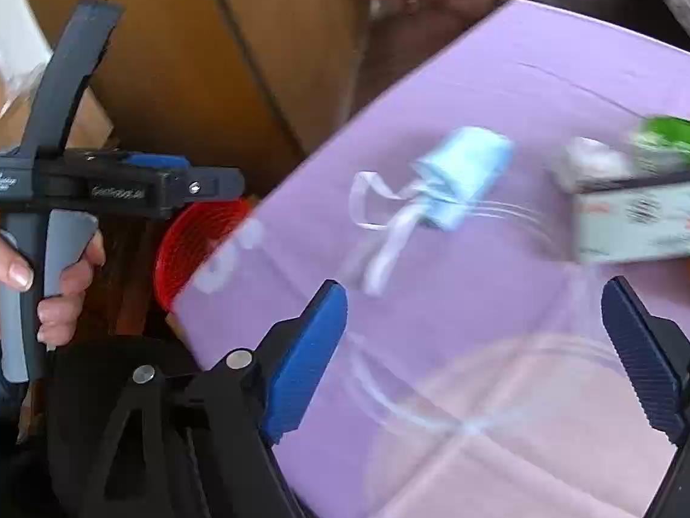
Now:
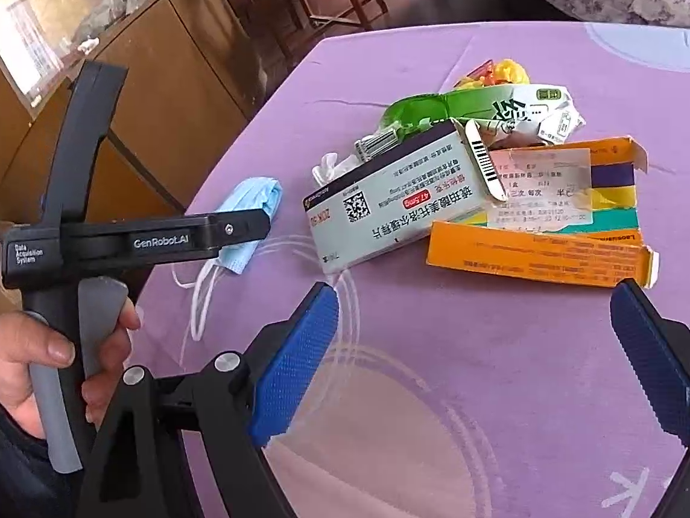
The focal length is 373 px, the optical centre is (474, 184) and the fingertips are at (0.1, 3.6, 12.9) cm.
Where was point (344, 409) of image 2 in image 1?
[576, 404]
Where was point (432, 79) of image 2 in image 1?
[658, 96]
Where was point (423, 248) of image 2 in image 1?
[686, 267]
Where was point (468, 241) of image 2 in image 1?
out of view
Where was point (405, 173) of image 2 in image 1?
out of view
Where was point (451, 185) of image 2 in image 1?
out of view
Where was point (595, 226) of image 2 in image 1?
out of view
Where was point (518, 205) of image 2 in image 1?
out of view
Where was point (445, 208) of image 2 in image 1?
out of view
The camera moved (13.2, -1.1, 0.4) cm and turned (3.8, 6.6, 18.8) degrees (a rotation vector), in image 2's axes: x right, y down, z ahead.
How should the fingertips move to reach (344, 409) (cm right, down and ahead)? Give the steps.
Same point in image 1: (576, 404)
Lens distortion: too large to triangulate
Depth ≈ 15.3 cm
Right of the camera ≈ -6.5 cm
Down from the camera ≈ 11.2 cm
From the fingertips = (right, down, depth) − fingertips = (-6.5, 11.2, 15.3) − (0.1, 3.6, 12.9) = (-6.6, 7.6, 2.4) cm
If I closed now, would that point be between the fingertips? no
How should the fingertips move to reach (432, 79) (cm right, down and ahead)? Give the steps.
Same point in image 1: (658, 96)
Lens distortion: too large to triangulate
Depth ≈ 30.7 cm
Right of the camera ≈ -3.6 cm
Down from the camera ≈ -8.9 cm
From the fingertips = (right, down, depth) − fingertips = (-3.6, -8.9, 30.7) − (0.1, 3.6, 12.9) = (-3.7, -12.5, 17.8) cm
If I closed now, would that point be between the fingertips? no
